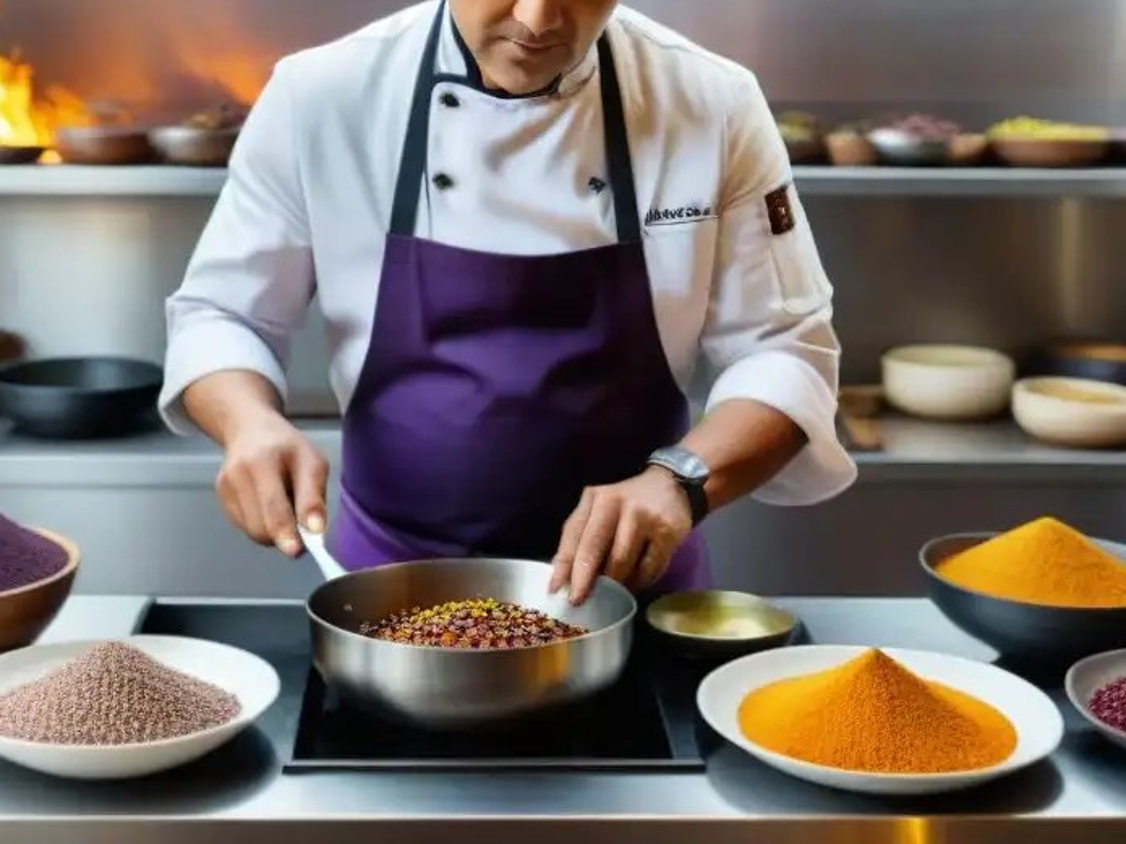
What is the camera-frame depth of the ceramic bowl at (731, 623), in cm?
188.9
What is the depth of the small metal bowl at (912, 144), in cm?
348.8
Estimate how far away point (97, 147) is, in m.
3.453
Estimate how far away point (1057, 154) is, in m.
3.504
